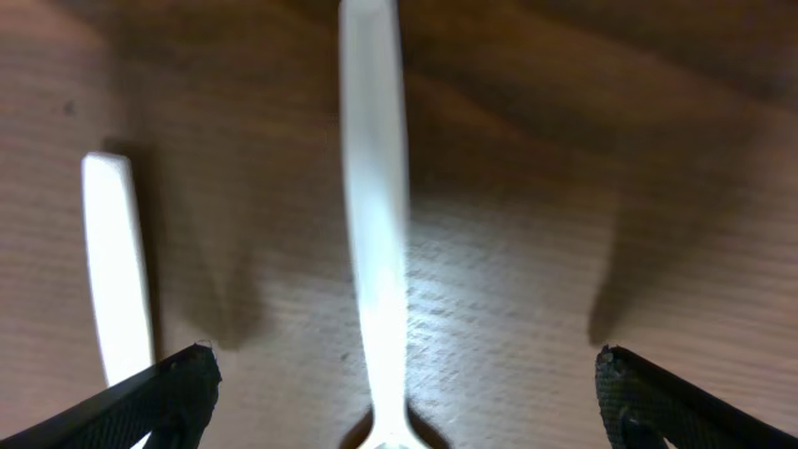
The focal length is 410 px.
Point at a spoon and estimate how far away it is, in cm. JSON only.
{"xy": [372, 104], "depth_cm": 7.4}
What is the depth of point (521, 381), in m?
0.108
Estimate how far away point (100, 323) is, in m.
0.094
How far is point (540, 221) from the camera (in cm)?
8.7
